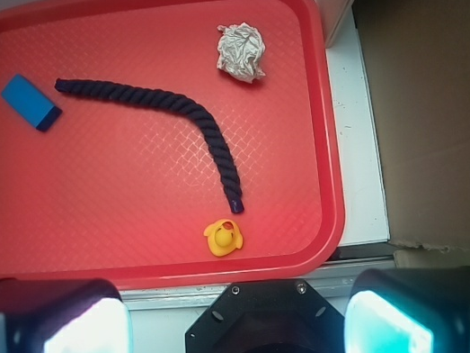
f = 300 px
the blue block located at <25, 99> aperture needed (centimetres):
3.2
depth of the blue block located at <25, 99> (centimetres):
30.1
